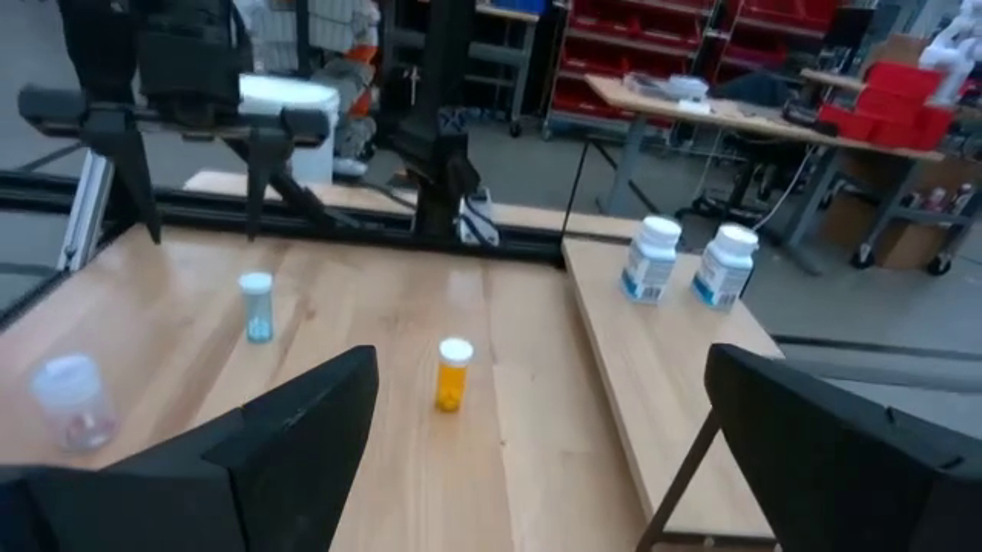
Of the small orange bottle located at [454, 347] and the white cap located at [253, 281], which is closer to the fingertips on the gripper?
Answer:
The small orange bottle.
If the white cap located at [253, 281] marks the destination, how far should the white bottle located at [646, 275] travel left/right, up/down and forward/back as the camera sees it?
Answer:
36.4 centimetres to the left; 0.6 centimetres down; 8.2 centimetres back.
